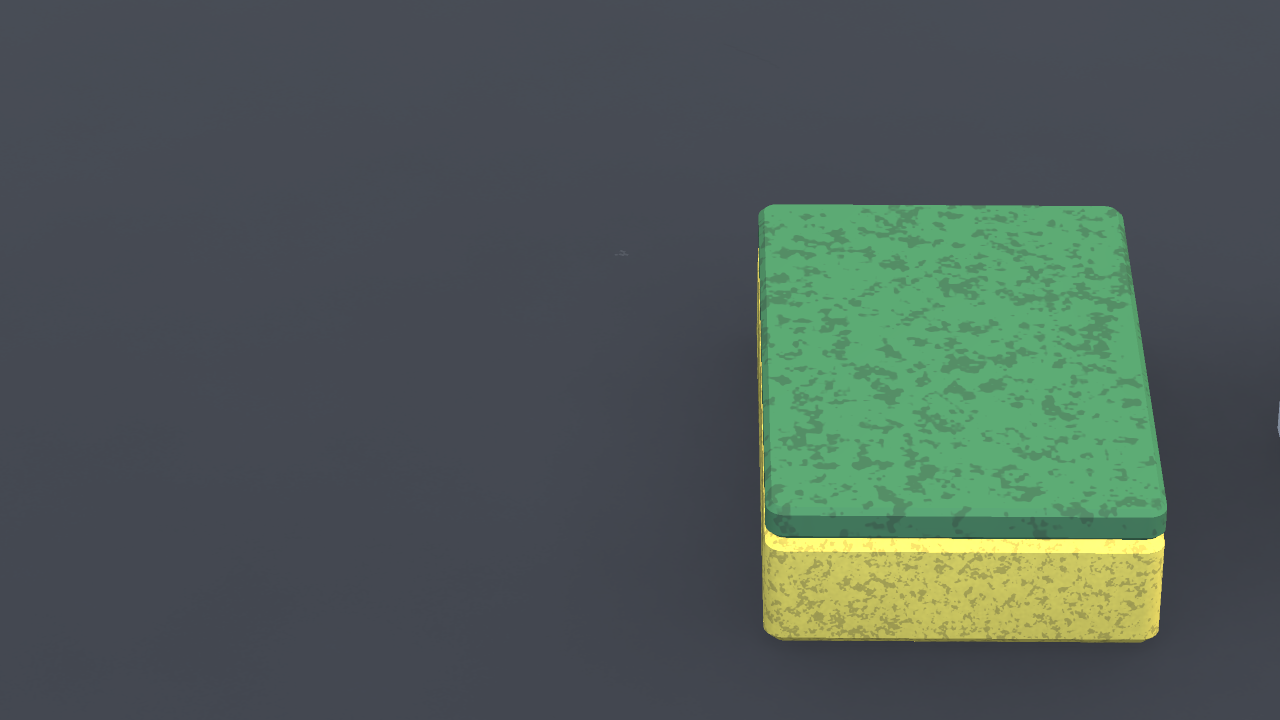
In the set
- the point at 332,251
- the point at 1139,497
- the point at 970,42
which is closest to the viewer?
the point at 1139,497

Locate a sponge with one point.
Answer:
(954, 426)

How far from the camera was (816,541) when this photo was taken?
78.0cm

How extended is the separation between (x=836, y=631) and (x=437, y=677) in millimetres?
66

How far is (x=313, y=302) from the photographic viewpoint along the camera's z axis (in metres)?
0.88

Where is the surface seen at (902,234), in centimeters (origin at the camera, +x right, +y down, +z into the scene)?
(4.7, -2.2, 85.1)

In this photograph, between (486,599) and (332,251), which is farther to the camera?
(332,251)

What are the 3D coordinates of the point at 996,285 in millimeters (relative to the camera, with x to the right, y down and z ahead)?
(62, -13, 836)

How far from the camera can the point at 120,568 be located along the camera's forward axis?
0.81 meters

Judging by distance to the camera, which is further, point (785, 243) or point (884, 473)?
point (785, 243)

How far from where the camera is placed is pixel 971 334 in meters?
0.82

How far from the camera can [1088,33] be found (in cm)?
97.4

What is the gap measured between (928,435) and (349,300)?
0.14 m

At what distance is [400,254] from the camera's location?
2.947 feet

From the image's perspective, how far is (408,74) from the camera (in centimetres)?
95.8

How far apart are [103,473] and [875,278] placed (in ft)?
0.46

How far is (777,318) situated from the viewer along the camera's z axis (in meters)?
0.83

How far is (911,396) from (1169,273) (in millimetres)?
105
